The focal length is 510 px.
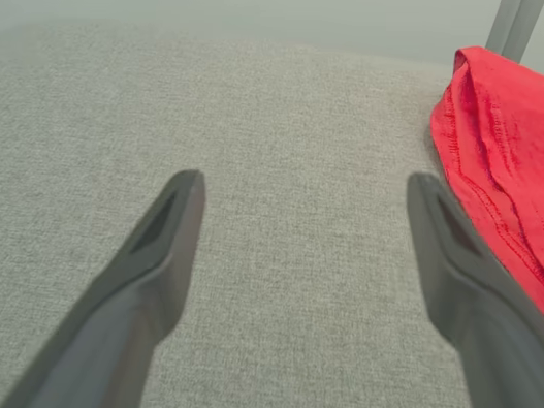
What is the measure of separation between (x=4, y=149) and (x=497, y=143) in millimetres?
322

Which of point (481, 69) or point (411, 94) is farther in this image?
point (411, 94)

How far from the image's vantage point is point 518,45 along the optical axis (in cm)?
79.3

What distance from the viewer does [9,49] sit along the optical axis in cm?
42.4

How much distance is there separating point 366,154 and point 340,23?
0.523m

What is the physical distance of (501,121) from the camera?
1.128 feet

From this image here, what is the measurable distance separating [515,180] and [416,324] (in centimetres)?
13.7

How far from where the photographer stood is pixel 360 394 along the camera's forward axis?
0.218 m

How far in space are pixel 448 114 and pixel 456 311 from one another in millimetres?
291

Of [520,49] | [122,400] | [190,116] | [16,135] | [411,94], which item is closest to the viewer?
[122,400]

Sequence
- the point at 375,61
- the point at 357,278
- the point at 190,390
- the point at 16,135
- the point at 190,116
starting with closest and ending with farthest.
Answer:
the point at 190,390
the point at 357,278
the point at 16,135
the point at 190,116
the point at 375,61

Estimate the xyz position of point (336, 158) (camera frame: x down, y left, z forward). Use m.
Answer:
(-0.030, -0.042, 0.327)

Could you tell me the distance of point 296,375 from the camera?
221 millimetres

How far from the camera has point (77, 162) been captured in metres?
0.305

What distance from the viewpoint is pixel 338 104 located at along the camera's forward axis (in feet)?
1.267

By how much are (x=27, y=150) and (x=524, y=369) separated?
1.013ft

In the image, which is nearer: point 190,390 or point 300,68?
point 190,390

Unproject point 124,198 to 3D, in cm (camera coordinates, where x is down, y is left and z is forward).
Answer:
(-0.3, 8.2, 28.5)

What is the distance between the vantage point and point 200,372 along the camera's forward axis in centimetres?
21.9

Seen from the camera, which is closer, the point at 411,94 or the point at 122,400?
the point at 122,400

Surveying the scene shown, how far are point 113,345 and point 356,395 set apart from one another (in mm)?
168

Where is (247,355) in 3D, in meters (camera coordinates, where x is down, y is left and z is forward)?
(0.066, 0.010, 0.225)

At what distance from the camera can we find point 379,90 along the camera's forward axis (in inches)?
16.30
